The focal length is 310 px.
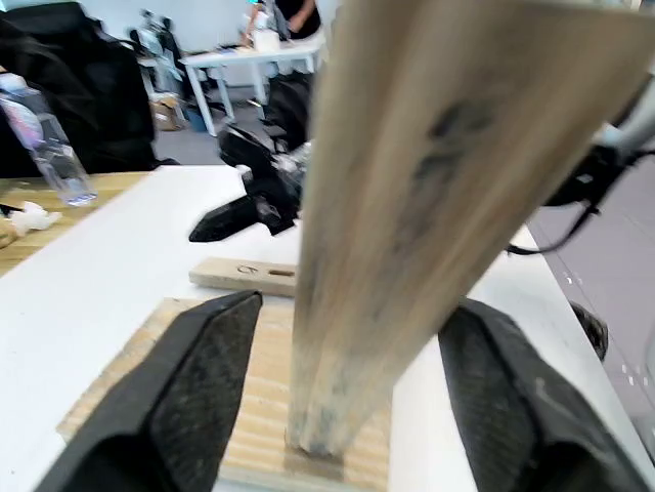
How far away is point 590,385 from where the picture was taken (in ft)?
0.810

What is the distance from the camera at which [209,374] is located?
67 mm

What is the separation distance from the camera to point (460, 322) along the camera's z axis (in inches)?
2.96

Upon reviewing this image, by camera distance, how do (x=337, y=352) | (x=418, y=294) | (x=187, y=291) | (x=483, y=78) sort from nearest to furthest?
(x=483, y=78) → (x=418, y=294) → (x=337, y=352) → (x=187, y=291)

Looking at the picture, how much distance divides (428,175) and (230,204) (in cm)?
28.8

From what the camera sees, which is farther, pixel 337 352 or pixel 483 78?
pixel 337 352

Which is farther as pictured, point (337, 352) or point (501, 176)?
point (337, 352)

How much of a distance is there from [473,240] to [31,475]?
1.097ft

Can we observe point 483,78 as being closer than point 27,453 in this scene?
Yes

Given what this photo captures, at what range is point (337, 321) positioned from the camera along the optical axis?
0.083 m

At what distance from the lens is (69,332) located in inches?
12.87

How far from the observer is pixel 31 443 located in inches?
9.33

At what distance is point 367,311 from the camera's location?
0.077 meters

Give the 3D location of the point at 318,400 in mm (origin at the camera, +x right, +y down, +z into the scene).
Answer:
(-7, 49, 117)

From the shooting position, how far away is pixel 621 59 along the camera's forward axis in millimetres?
42

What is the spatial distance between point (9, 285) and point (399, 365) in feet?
1.758

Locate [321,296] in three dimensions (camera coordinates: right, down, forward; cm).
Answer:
(-0.4, 0.7, 7.9)

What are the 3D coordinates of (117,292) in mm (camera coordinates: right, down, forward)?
(-264, 27, 373)

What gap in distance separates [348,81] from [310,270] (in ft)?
0.134

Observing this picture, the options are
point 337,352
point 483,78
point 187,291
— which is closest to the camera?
point 483,78

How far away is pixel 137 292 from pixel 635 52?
436 mm

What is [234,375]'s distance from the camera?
0.080 meters

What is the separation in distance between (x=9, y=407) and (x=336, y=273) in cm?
36.1
